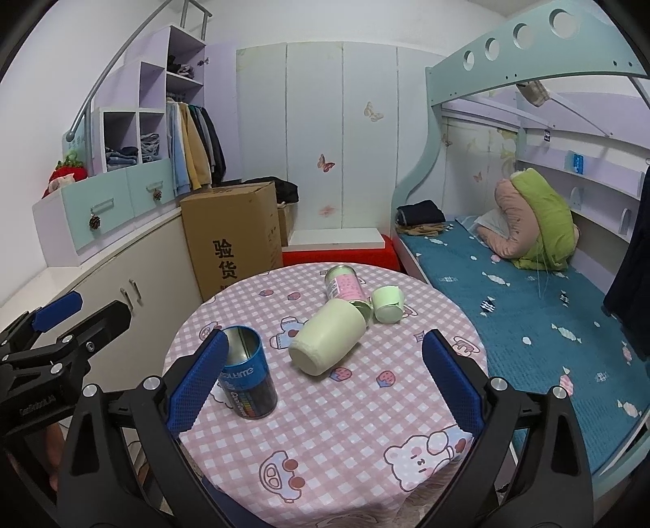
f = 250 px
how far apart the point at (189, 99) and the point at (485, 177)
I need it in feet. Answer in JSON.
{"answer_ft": 8.0}
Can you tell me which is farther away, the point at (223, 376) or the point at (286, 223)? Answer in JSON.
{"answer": "point at (286, 223)"}
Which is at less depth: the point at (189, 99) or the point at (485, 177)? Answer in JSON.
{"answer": "point at (189, 99)"}
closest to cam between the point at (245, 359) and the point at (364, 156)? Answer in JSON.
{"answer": "point at (245, 359)"}
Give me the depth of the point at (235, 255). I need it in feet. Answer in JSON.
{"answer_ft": 4.1}
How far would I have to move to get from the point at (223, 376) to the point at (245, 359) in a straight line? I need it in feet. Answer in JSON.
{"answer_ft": 0.1}
